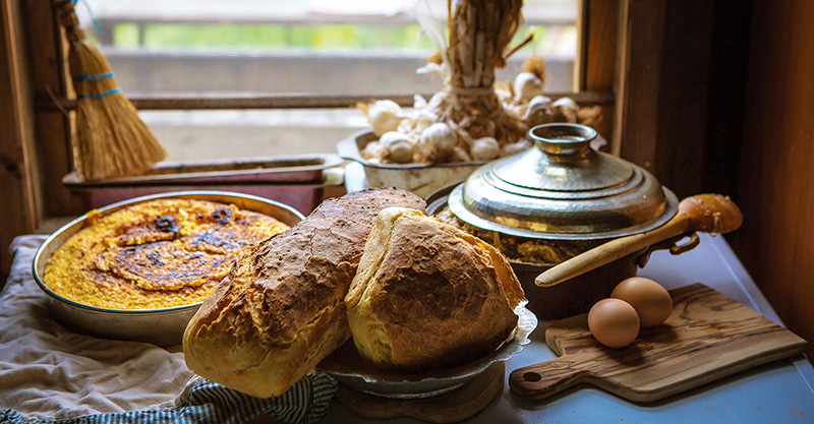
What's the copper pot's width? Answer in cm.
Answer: The copper pot measures 27.3 centimetres across.
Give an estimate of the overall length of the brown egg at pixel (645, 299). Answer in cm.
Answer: The physical length of the brown egg at pixel (645, 299) comes to roughly 5.7 centimetres.
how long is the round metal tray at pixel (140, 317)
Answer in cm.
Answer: The span of the round metal tray at pixel (140, 317) along its longest direction is 24.9 centimetres.
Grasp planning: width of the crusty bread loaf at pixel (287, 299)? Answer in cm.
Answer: The true width of the crusty bread loaf at pixel (287, 299) is 10.8 centimetres.
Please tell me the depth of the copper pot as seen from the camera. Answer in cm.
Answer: From where the picture was taken, the copper pot is about 99.3 centimetres away.
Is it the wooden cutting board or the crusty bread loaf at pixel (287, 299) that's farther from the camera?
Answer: Between the crusty bread loaf at pixel (287, 299) and the wooden cutting board, the one that lies farther from the camera is the wooden cutting board.
